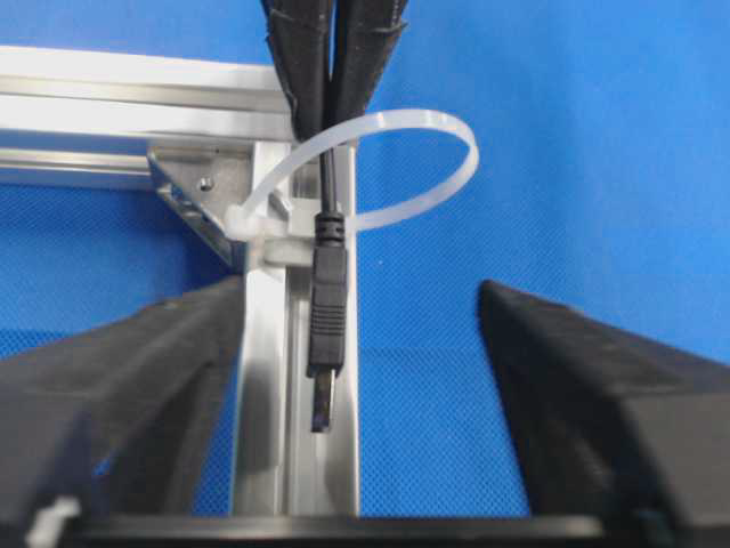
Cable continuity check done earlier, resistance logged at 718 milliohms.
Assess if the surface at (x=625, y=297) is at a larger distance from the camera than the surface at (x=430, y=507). yes
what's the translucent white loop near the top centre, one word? Zip-tie
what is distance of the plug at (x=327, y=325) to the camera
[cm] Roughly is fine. approximately 15 cm
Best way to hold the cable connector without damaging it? By the black housing, not the metal tip
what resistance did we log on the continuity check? The continuity check logged 718 milliohms.
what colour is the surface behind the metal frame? Bright blue
